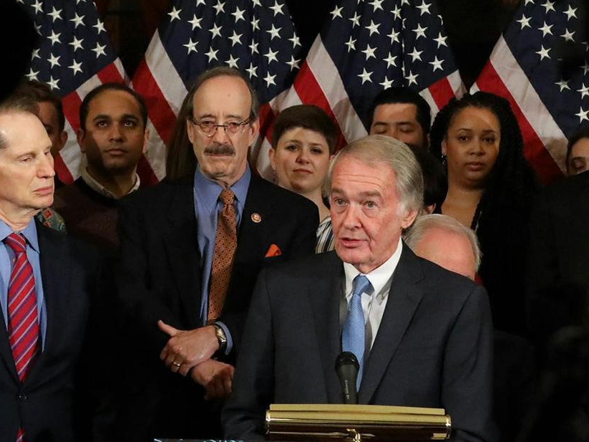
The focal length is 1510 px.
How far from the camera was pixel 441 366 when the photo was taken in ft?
14.1

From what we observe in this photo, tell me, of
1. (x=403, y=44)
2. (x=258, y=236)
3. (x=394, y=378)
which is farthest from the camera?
(x=403, y=44)

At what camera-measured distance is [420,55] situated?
22.8 ft

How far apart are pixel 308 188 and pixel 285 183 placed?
0.10 m

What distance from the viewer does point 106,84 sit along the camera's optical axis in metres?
6.42

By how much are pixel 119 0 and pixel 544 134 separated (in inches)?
82.8

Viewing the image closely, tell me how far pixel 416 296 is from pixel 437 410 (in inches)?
30.4

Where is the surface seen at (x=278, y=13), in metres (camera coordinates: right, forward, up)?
(-0.07, 7.07, 0.97)

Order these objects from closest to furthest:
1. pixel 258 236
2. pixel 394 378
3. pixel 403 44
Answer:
pixel 394 378
pixel 258 236
pixel 403 44

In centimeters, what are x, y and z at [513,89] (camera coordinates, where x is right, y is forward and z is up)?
(99, 687, 60)

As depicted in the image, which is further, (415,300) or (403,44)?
(403,44)

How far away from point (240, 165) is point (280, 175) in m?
0.62

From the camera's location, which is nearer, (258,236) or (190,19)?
(258,236)

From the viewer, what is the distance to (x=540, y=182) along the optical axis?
6620 millimetres

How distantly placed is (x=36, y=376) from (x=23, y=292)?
28 cm

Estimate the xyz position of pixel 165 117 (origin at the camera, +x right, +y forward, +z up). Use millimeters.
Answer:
(-590, 6971, 476)

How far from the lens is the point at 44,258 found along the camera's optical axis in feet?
16.3

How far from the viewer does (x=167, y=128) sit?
22.9 ft

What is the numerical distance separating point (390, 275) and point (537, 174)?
2396 millimetres

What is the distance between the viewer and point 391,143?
15.6 ft

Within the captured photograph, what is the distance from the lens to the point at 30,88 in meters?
5.84

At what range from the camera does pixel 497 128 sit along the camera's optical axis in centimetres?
582

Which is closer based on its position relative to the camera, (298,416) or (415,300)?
(298,416)
